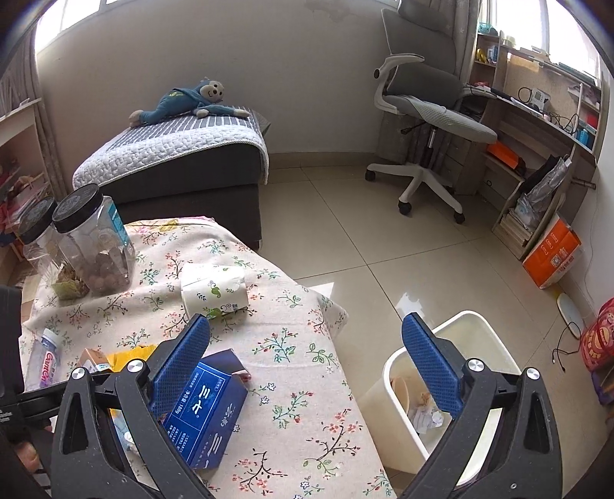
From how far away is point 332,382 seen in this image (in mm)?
239

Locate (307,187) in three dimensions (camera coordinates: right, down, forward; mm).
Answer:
(4, -299, 1095)

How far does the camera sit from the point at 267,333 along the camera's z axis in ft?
0.92

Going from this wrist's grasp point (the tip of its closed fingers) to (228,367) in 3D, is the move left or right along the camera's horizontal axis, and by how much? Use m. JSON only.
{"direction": "left", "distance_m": 0.075}

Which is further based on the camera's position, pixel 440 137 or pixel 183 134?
pixel 440 137

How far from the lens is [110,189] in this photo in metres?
0.43

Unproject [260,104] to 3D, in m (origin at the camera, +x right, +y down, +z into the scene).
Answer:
(-0.224, -0.700, 0.965)

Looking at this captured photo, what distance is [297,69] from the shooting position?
0.89m

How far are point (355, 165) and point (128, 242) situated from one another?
1283mm

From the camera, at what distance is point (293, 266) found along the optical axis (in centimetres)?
72.5

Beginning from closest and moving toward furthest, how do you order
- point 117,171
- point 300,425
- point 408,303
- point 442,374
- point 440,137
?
point 442,374 → point 300,425 → point 117,171 → point 408,303 → point 440,137

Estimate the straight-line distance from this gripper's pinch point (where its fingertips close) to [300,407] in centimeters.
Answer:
15.8

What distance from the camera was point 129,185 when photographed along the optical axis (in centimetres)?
45.2

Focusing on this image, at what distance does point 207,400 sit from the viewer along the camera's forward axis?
166 mm

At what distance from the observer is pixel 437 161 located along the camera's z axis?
1259 millimetres

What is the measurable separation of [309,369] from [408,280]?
570 millimetres

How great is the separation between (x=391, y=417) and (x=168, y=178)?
64.3 centimetres

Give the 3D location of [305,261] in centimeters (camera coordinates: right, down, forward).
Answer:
(-0.5, 3.2, 74.5)

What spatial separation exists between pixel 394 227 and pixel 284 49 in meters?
0.96

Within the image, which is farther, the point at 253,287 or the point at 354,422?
the point at 253,287

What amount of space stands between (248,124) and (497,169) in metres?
1.45

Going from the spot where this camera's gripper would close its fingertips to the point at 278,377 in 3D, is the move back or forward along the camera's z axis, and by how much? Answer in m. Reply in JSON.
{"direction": "forward", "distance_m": 0.111}

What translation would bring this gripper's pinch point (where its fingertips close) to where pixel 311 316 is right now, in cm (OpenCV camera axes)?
(0.4, 5.0, 17.6)

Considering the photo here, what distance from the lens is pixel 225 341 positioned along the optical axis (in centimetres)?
26.6

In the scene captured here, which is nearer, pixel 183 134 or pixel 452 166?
pixel 183 134

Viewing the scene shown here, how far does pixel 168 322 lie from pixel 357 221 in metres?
0.79

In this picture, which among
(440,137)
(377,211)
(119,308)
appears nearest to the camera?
(119,308)
